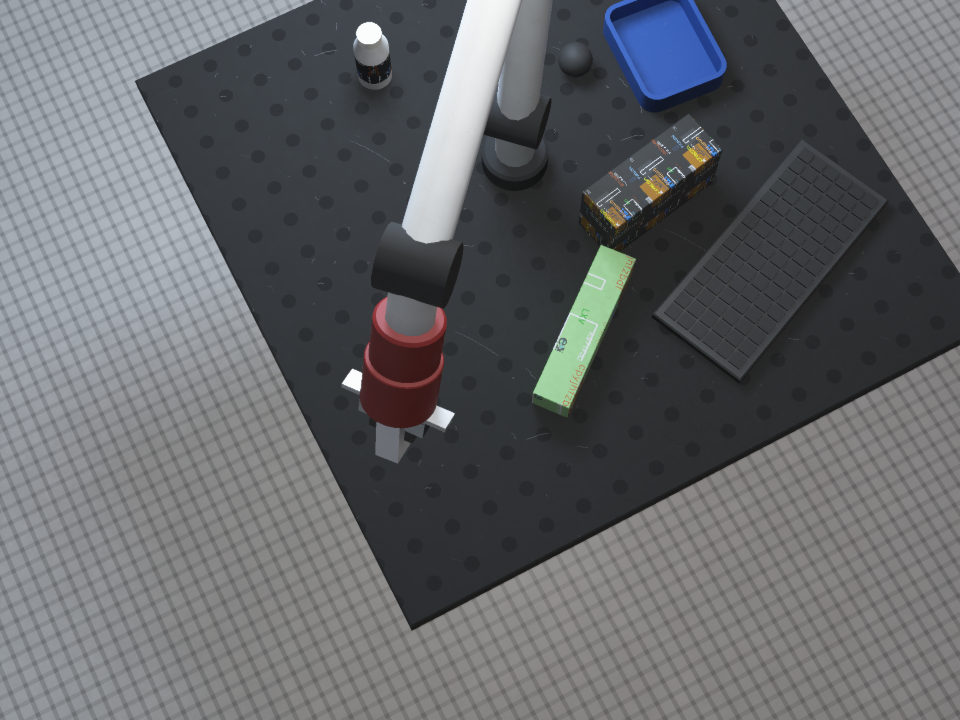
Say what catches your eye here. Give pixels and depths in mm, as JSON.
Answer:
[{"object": "bottle", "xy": [372, 57], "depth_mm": 1837}, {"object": "ball", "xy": [575, 59], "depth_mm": 1872}]

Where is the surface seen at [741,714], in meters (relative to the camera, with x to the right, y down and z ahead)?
(0.410, 0.555, 2.369)

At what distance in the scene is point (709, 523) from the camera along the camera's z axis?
8.096 ft

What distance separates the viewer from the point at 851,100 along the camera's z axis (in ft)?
8.91

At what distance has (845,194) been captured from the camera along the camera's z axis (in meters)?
1.84

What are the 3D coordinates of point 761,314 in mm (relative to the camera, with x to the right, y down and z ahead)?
(333, -54, 1787)

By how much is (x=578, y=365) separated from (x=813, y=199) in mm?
365

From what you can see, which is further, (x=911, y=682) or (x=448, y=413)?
(x=911, y=682)

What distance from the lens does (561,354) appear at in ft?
5.74

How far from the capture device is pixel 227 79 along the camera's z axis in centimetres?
191.3

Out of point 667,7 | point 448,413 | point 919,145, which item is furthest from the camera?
point 919,145

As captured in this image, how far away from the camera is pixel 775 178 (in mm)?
1847

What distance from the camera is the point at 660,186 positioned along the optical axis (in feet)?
5.78

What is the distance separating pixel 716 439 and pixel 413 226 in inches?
22.29

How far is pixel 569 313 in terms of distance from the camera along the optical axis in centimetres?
176.7

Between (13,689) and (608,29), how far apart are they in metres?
1.39

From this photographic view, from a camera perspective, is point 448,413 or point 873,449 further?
point 873,449

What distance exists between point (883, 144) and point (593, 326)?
1.15 meters
